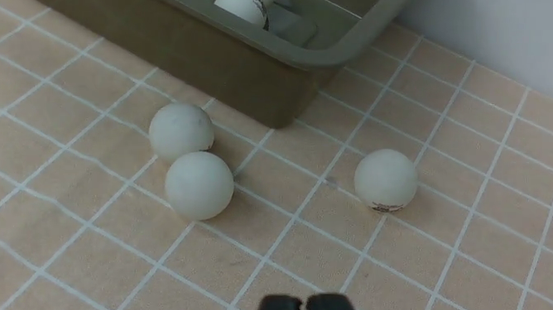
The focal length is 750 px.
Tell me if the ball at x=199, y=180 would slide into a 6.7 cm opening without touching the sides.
yes

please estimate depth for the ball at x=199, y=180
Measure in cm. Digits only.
42.3

